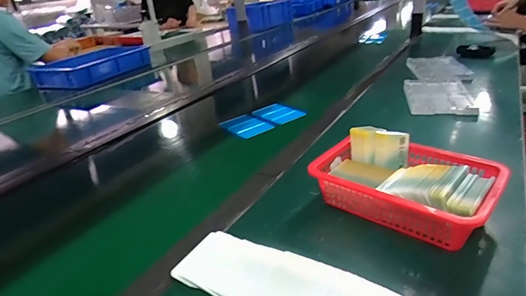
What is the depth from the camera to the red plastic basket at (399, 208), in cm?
48.7
